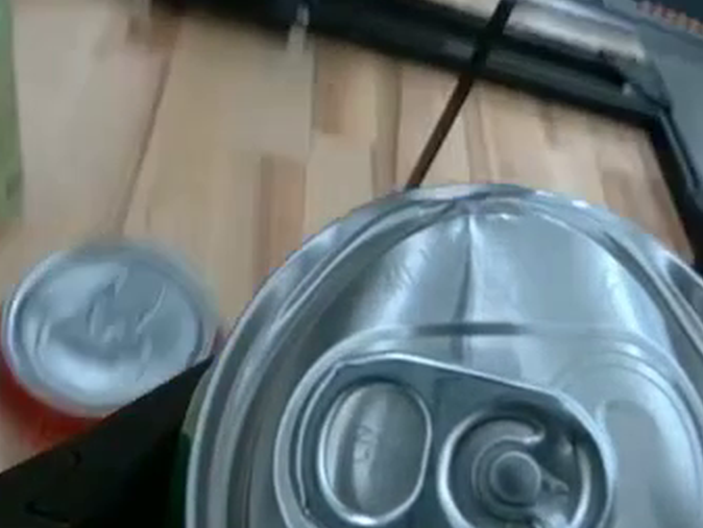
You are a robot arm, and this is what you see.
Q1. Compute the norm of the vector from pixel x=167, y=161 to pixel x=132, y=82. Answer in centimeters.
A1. About 6.6 centimeters.

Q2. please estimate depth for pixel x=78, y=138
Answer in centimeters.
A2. About 37.7 centimeters.

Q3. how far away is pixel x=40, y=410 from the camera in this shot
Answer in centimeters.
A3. About 17.1 centimeters.

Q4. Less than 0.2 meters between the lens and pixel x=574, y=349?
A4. Yep.

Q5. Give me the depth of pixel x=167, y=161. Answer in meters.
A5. About 0.387 meters.

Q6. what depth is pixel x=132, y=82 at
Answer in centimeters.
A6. About 41.6 centimeters.

